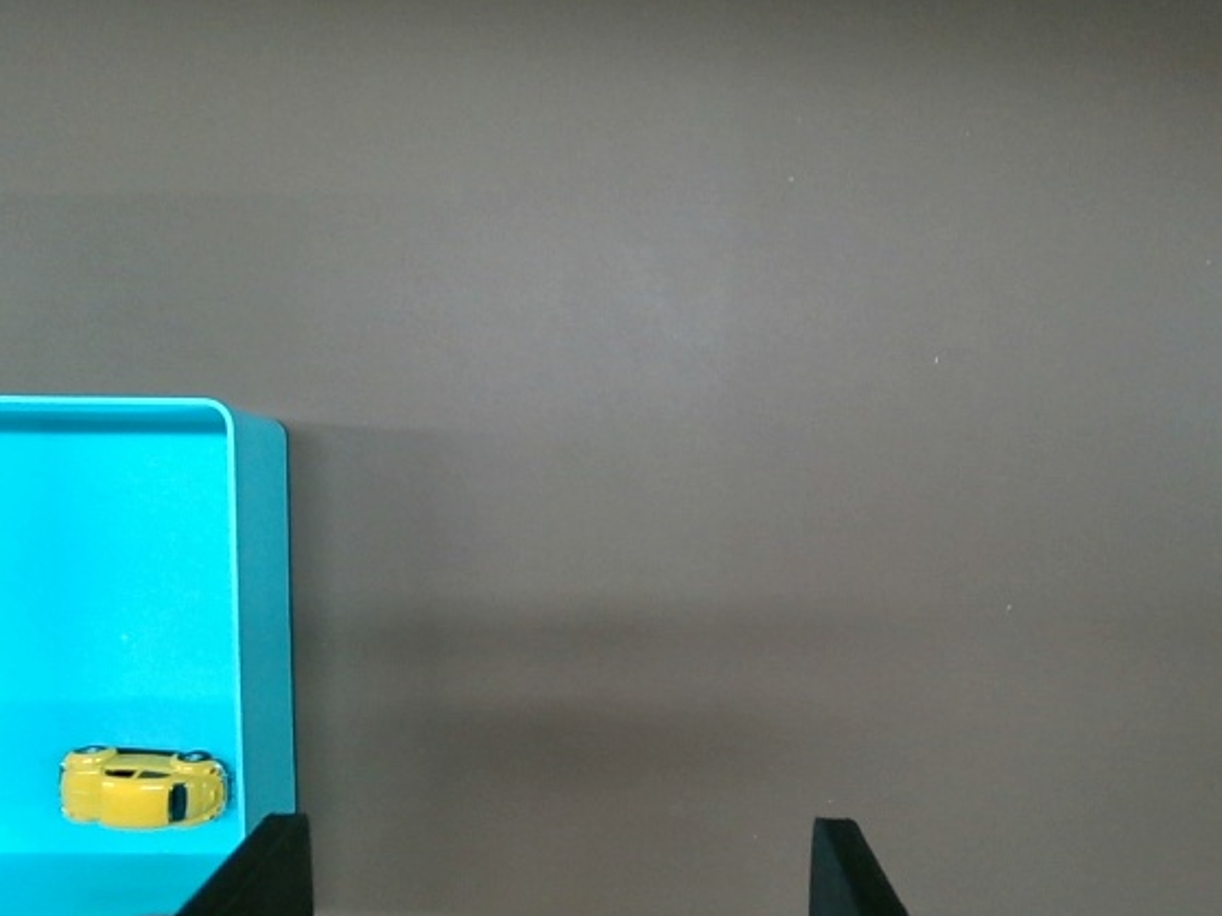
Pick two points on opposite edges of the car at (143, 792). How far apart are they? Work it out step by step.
True span: about 4.8 cm
Endpoints: (143, 753), (143, 829)
Span in pixels = 829 - 753 = 76 px
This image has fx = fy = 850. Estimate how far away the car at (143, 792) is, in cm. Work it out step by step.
Distance from the camera = focal length * true span / span in pixels = 850 * 4.8 / 76 = 53.7 cm
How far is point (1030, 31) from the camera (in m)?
0.55
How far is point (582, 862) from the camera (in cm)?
59.1
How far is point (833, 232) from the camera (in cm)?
55.5
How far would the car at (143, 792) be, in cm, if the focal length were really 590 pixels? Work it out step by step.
Distance from the camera = focal length * true span / span in pixels = 590 * 4.8 / 76 = 37.3 cm
